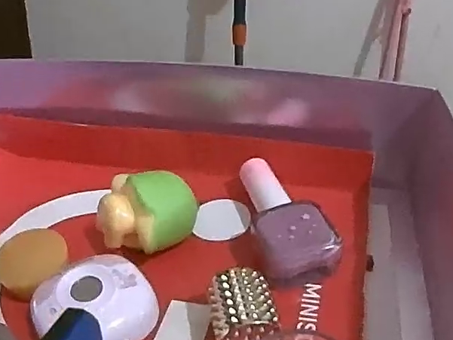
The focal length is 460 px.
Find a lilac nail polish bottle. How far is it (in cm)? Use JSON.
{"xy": [298, 243], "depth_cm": 20.1}
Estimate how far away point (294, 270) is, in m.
0.197
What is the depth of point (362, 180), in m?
0.254
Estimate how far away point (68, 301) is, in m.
0.159
